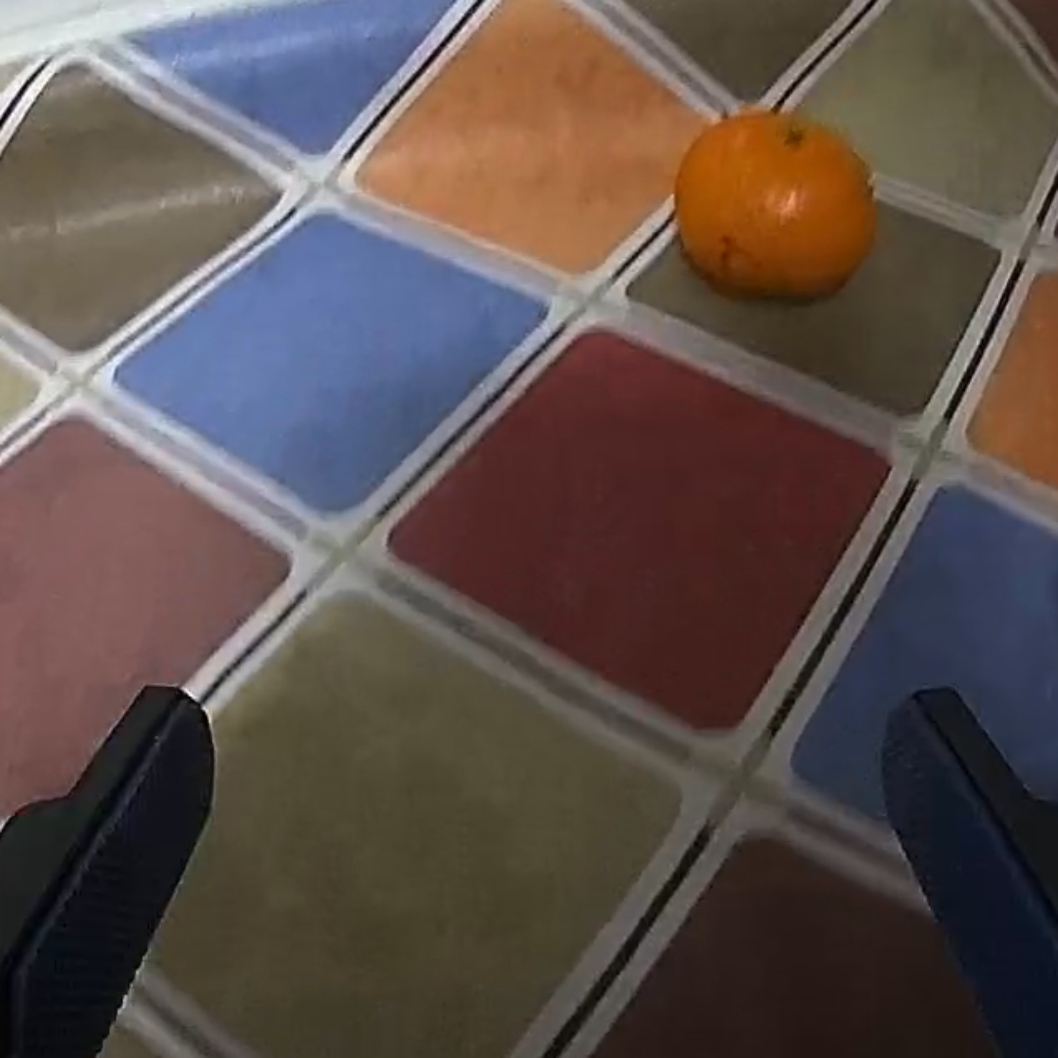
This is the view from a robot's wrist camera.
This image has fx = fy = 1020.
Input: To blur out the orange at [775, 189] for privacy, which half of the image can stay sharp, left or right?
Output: Left
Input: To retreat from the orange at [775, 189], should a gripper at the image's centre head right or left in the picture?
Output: Left
